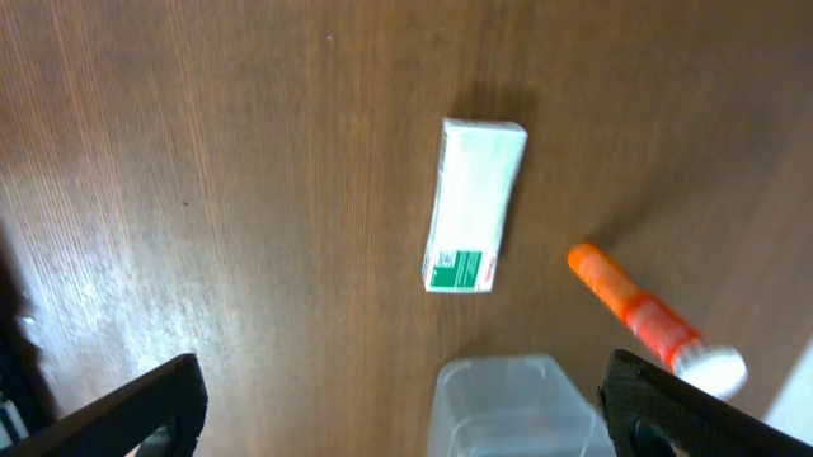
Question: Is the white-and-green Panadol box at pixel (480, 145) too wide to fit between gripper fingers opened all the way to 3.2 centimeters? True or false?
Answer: True.

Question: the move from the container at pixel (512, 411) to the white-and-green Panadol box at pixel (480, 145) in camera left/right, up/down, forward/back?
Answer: Left by 3 centimeters / up by 19 centimeters / back by 5 centimeters.

